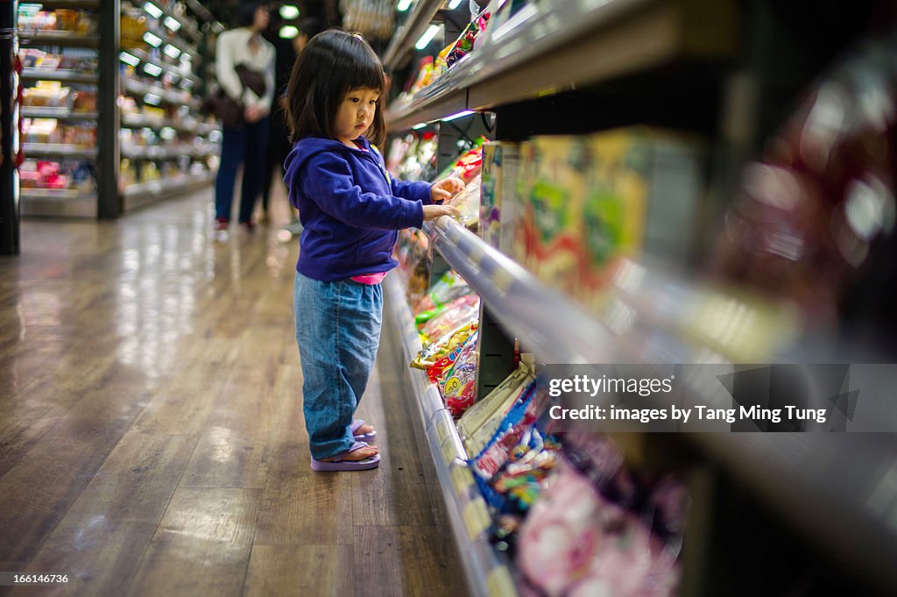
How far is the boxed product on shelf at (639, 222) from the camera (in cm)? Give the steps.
Edges: (595, 133), (595, 302)
Real size ≈ 14.0 cm
Size in pixels = 302 - 133 = 169 px
Focal length ≈ 830 px
Distance = focal length * real size / size in pixels = 830 * 14.0 / 169 = 68.8 cm
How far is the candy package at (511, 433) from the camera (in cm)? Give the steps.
Edges: (536, 392), (471, 469)
Real size ≈ 16.7 cm
Size in pixels = sqrt((536 - 471)^2 + (469 - 392)^2) = 101 px
Distance = focal length * real size / size in pixels = 830 * 16.7 / 101 = 137.2 cm
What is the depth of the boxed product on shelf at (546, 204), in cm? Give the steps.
Edges: (553, 136), (545, 282)
Real size ≈ 17.1 cm
Size in pixels = sqrt((553 - 545)^2 + (282 - 136)^2) = 146 px
Distance = focal length * real size / size in pixels = 830 * 17.1 / 146 = 97.2 cm
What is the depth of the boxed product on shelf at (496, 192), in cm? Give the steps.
Edges: (501, 141), (496, 248)
Real size ≈ 17.2 cm
Size in pixels = sqrt((501 - 496)^2 + (248 - 141)^2) = 107 px
Distance = focal length * real size / size in pixels = 830 * 17.2 / 107 = 133.4 cm
